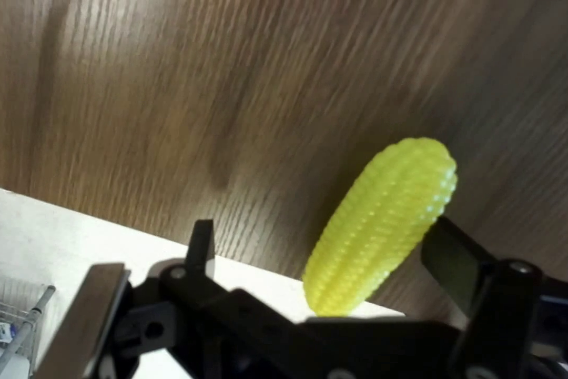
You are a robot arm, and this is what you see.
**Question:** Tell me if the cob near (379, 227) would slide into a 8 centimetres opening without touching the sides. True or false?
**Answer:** True.

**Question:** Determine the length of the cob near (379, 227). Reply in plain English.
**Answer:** From one end to the other, the cob near (379, 227) is roughly 8.7 centimetres.

